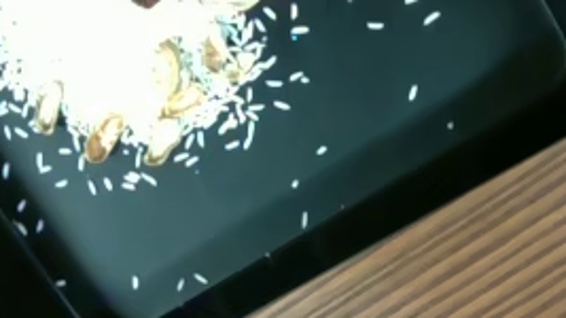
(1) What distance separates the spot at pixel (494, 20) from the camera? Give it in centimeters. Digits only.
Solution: 27.2
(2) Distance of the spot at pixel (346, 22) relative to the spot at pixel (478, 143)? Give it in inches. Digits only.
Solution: 2.8
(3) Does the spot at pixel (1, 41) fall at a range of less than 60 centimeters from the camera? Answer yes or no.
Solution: Yes
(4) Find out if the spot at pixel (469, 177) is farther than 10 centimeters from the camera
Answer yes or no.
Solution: Yes
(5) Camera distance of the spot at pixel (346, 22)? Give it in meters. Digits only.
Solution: 0.279
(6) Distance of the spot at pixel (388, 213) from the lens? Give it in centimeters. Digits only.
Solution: 28.0
